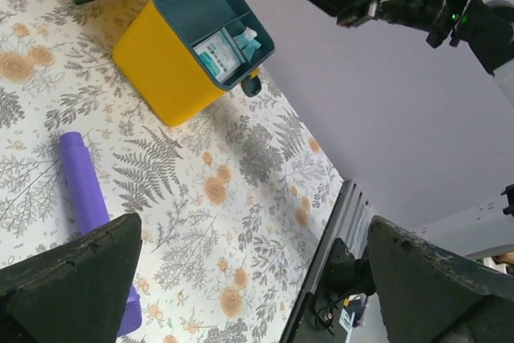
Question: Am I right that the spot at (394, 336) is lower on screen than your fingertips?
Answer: Yes

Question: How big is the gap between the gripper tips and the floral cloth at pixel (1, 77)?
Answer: About 42.1 cm

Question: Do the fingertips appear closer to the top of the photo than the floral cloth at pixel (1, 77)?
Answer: No

